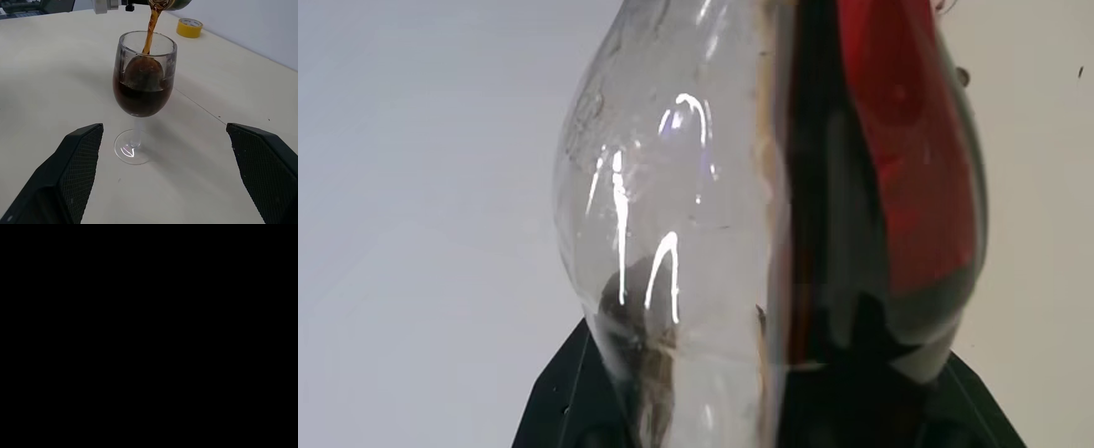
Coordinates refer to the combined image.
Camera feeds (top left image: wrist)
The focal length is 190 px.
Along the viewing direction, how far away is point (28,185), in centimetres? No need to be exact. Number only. 6
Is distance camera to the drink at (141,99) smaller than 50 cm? Yep.
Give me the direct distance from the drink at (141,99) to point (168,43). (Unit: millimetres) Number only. 65
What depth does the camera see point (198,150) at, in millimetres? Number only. 295
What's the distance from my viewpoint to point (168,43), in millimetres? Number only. 193
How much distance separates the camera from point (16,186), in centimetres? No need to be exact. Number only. 21
